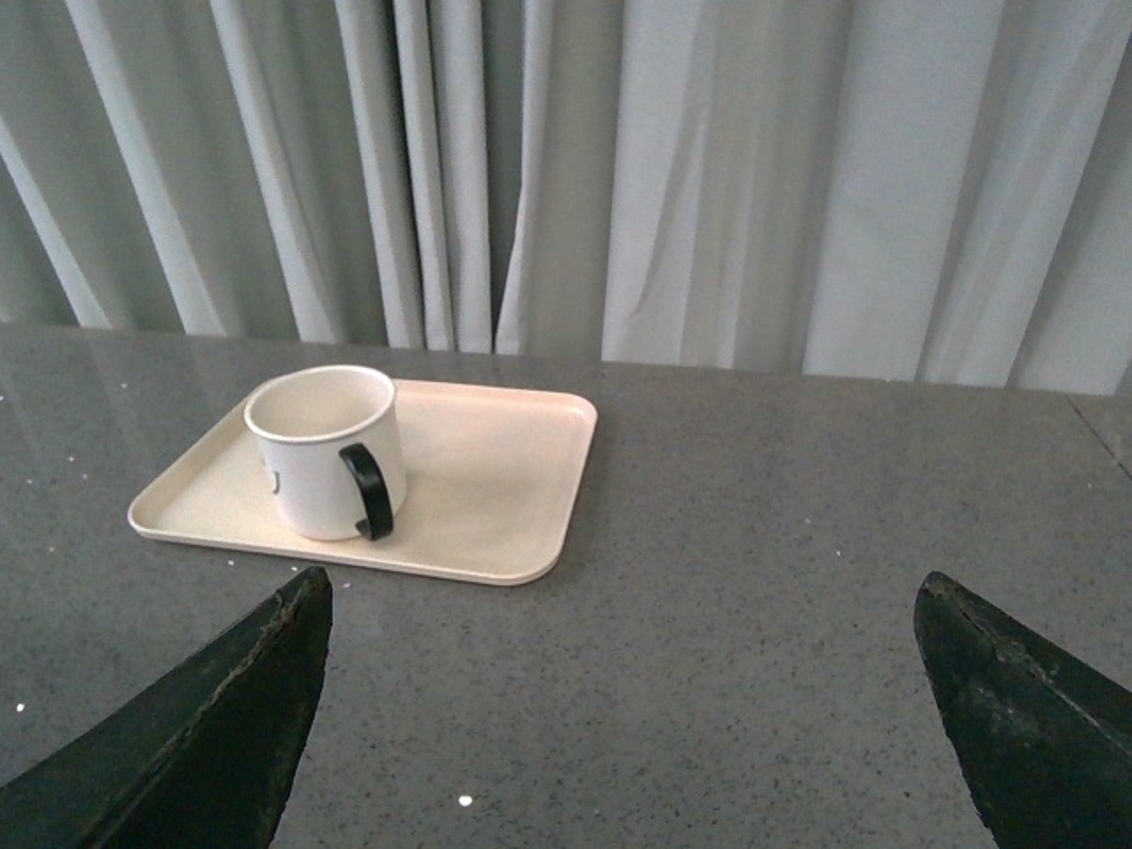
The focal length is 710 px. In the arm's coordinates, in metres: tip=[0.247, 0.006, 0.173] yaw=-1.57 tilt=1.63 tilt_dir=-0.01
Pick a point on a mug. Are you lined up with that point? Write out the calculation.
Mug: pixel (359, 458)
Going straight down, the gripper lands: below the picture
Error right in the picture: about -0.133 m
Error up in the picture: about 0.285 m
Picture right, in the arm's axes = (cos(yaw), sin(yaw)) = (cos(-1.57), sin(-1.57)) = (0.001, -1.000)
Picture up, in the arm's axes = (-sin(yaw), cos(yaw)) = (1.000, 0.001)
Move = error right * picture right + error up * picture up = -0.133 * (0.001, -1.000) + 0.285 * (1.000, 0.001) = (0.285, 0.133) m
New position = tip + move = (0.247, 0.006) + (0.285, 0.133) = (0.532, 0.139) m
Length of the move = sqrt(0.285^2 + 0.133^2) = 0.315 m
Lined up (within 0.02 m)? 0.315 >= 0.02, so no
